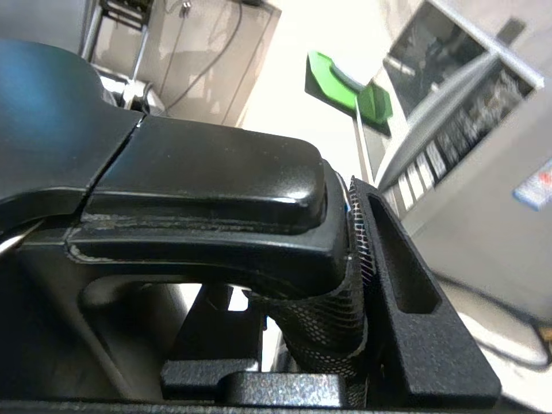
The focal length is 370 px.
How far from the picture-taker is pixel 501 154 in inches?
15.57

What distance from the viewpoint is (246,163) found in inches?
2.99

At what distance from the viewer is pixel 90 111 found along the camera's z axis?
83 millimetres

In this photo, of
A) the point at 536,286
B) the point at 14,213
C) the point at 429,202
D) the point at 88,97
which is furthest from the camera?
the point at 536,286

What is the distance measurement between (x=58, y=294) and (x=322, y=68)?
0.990 m

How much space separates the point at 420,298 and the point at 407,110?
0.591 metres

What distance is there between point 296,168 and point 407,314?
3.7cm

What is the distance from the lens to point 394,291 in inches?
3.31

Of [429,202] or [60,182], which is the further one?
[429,202]

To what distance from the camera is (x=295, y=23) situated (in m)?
1.255

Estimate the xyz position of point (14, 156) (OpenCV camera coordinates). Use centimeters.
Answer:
(-4.7, -0.9, 6.8)

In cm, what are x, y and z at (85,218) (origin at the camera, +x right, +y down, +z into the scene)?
(-3.3, 0.2, 6.6)

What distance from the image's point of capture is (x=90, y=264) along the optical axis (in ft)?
0.217

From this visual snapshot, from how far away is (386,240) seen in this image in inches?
3.76

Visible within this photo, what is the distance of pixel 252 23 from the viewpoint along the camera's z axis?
4.329 ft

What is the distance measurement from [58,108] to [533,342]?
0.698m

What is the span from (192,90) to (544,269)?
1373 millimetres

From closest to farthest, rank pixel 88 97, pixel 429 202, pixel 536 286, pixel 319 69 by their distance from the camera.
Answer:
1. pixel 88 97
2. pixel 429 202
3. pixel 536 286
4. pixel 319 69

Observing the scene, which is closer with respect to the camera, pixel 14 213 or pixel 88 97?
pixel 14 213

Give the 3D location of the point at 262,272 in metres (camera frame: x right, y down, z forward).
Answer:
(-0.002, 0.012, 0.068)

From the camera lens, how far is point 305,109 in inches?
31.31

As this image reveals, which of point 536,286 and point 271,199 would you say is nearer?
point 271,199
